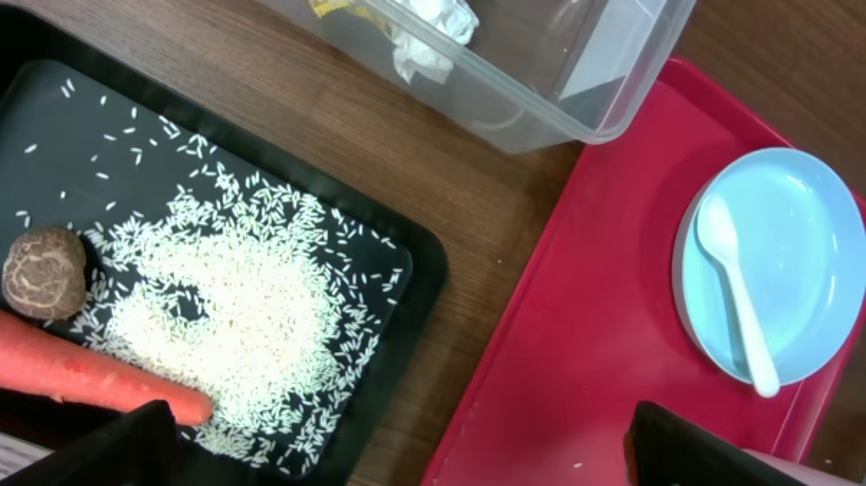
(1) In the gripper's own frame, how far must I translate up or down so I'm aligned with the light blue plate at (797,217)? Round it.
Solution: 7 centimetres down
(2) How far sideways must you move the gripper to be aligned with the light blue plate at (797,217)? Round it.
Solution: 33 centimetres to the right
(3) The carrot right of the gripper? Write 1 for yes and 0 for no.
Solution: 0
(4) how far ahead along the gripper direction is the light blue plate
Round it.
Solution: 29 centimetres
